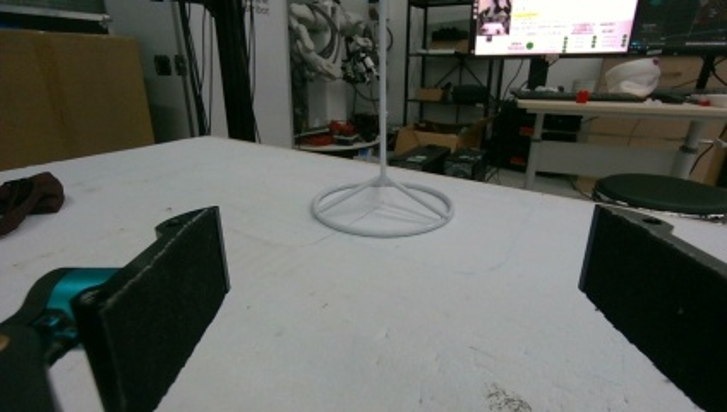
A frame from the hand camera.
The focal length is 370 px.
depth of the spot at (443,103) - 3.19 metres
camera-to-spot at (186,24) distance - 1.39 metres
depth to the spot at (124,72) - 1.86 metres
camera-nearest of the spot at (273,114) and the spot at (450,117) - The spot at (273,114)
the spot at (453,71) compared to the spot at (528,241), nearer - The spot at (528,241)
